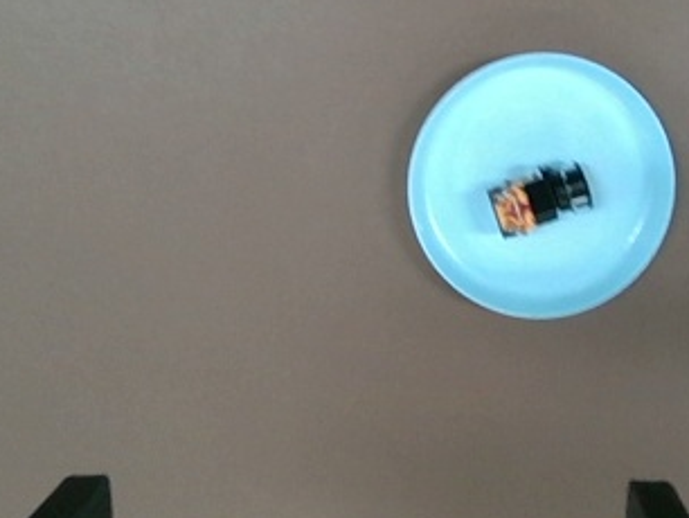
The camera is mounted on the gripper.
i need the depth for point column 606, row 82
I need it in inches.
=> roughly 22.9 in
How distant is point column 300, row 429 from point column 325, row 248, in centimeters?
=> roughly 13.9 cm
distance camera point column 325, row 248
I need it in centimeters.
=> roughly 63.7 cm
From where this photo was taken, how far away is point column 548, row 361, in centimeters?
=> roughly 64.4 cm
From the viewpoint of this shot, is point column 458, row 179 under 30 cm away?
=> no
